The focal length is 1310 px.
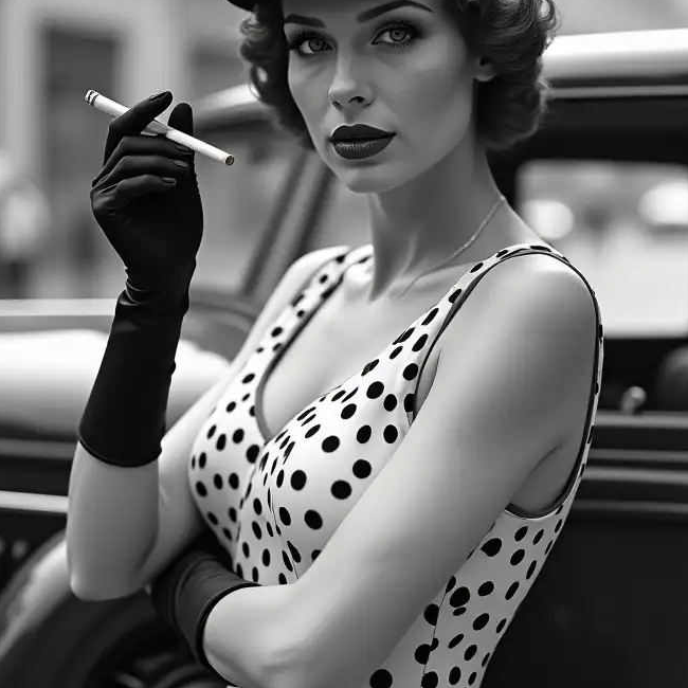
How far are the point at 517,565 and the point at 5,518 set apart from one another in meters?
1.22

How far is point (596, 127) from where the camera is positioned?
216cm

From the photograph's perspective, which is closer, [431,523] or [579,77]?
[431,523]

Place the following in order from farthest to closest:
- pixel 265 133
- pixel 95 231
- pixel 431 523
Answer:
pixel 95 231 → pixel 265 133 → pixel 431 523

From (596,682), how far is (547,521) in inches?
26.0

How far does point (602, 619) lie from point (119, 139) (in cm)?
106

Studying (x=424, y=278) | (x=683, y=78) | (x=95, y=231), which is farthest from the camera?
(x=95, y=231)

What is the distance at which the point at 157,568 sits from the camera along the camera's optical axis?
1680 mm

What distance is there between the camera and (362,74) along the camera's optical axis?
4.64 ft

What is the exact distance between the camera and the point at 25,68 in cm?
1689

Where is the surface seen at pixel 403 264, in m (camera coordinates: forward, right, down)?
(1.61, 0.07, -0.10)

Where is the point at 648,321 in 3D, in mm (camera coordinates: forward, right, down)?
(8163, 1906, -142)

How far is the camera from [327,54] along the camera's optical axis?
57.6 inches

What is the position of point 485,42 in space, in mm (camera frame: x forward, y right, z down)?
(1454, 158, -336)

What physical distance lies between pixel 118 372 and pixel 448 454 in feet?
1.44

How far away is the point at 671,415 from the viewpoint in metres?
2.08

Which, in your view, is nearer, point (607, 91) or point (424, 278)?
point (424, 278)

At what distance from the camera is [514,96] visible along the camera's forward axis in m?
1.54

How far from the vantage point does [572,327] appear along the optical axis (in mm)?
1356

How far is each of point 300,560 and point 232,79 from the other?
68.8 feet

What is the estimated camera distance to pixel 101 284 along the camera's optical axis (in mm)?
16057

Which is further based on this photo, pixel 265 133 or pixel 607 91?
pixel 265 133

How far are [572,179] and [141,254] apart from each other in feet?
76.8
